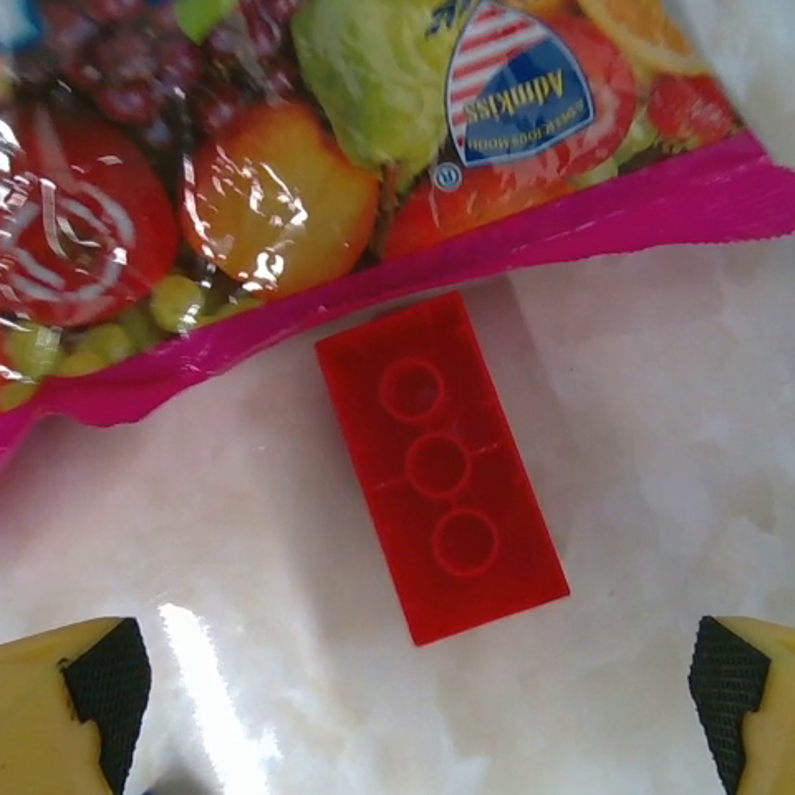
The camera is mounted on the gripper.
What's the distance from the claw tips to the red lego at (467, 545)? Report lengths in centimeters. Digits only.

3.6

